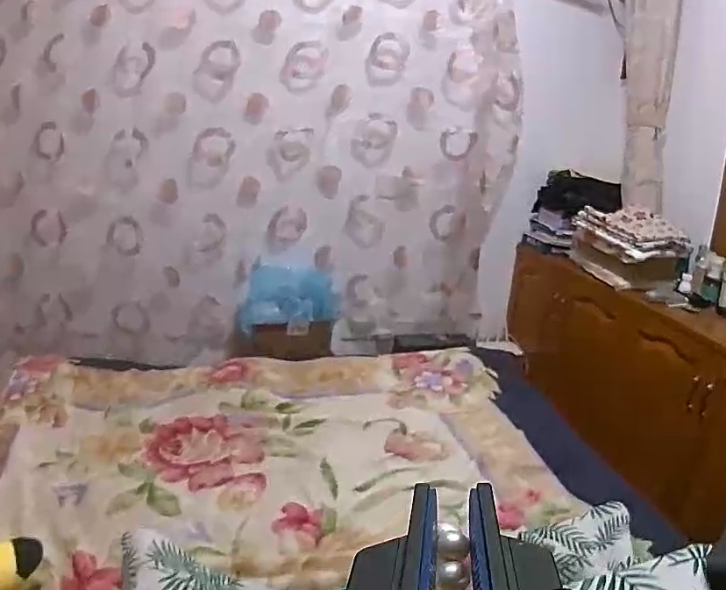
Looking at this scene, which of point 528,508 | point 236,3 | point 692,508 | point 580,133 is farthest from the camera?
point 580,133

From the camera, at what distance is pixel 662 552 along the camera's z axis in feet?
2.566

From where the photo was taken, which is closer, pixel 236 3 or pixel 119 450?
pixel 119 450

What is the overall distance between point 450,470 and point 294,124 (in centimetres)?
143.4

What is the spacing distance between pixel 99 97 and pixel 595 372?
2082 mm

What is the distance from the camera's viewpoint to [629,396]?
1.623 meters

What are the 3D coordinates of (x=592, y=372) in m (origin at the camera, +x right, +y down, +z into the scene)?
(0.828, 0.271, 1.818)

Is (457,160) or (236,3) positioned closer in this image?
(236,3)

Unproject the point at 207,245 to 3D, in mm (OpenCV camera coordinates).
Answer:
(-599, -196, 2014)

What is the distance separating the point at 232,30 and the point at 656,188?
176.8cm

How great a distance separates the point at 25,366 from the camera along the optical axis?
124.8cm

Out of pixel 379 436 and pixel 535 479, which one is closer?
pixel 535 479

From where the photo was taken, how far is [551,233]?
7.109 feet

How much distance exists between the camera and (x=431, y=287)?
88.42 inches

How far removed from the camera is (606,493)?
3.223 feet

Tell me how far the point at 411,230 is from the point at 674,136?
1.176 metres

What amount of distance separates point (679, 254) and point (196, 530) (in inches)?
68.75

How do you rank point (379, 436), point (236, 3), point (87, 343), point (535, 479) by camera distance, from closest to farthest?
point (535, 479), point (379, 436), point (236, 3), point (87, 343)

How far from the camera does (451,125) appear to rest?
2090 mm

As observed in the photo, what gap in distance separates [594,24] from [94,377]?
2.398 meters

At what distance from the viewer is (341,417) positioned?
1244 mm

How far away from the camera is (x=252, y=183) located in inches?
78.81

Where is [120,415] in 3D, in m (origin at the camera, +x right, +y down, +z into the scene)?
(-0.587, 0.263, 1.176)
